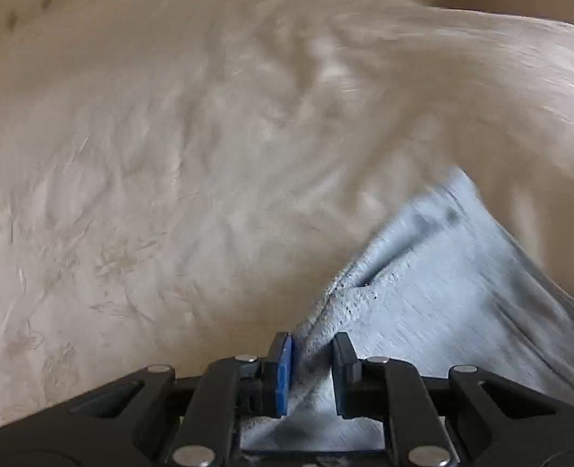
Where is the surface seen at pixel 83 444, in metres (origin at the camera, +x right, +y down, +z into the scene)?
(-0.034, 0.034, 0.053)

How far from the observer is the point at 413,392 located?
7.4 cm

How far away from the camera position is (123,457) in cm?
5.2

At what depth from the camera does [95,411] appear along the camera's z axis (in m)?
0.07

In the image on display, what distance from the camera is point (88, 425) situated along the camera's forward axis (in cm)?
5.9

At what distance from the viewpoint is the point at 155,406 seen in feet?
0.23

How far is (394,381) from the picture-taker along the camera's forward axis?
0.08 meters

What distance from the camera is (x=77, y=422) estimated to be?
0.06m

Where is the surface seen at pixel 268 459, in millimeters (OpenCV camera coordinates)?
(-3, 36, 57)

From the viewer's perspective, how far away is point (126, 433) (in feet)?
0.19

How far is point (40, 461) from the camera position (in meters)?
0.05
